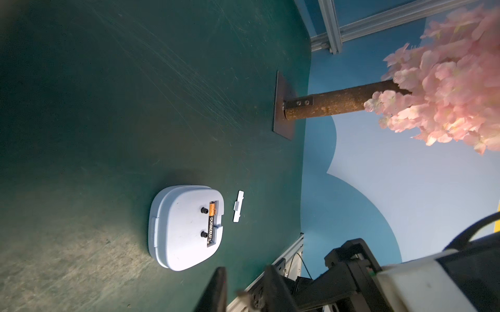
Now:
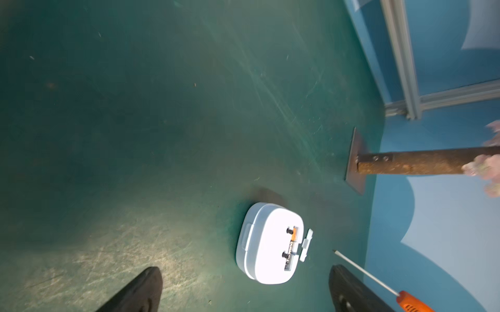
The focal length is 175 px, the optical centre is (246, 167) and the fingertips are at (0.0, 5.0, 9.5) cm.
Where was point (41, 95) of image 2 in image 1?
out of view
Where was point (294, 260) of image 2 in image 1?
[218, 232]
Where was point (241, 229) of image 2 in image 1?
[148, 224]
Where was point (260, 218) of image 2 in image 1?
[164, 210]
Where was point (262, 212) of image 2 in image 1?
[166, 201]
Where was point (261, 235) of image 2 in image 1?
[167, 228]
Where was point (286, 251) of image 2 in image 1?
[206, 229]
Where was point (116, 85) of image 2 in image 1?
out of view
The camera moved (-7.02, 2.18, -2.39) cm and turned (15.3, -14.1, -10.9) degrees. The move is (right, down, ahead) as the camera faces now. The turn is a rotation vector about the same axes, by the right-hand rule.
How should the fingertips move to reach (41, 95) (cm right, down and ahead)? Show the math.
Same point in image 1: out of view, so can't triangulate
Estimated depth: about 11.6 cm
Right of the camera: about -13.6 cm
Down from the camera: about -4.6 cm
Offset = (right, down, depth) - fingertips = (-13.6, -4.6, 11.6) - (0.0, 5.0, 9.5) = (-13.6, -9.6, 2.1) cm
Between the fingers? no
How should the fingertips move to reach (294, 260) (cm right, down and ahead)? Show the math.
Same point in image 1: (218, 232)
Lens distortion: small
With the camera's turn undone = (218, 232) rotated by (-15.3, 14.1, 10.9) degrees = (242, 287)
Disparity in x = 242 - 294 = -52 px
Pixels from centre = 242 - 246 = -4 px
Depth = (focal length * move right - pixels from centre * move ahead) / disparity = (175 * (-7.02) - (-4) * (-2.39)) / (-52) = (-1228.5 - 9.56) / (-52) = -1238.06 / (-52) = 23.8 cm
Right of the camera: about 6.5 cm
Down from the camera: about 11.8 cm
Offset = (right, down, depth) - fingertips = (6.5, 11.8, 23.8) - (0.0, 5.0, 9.5) = (6.5, 6.8, 14.3) cm
Between the fingers? no
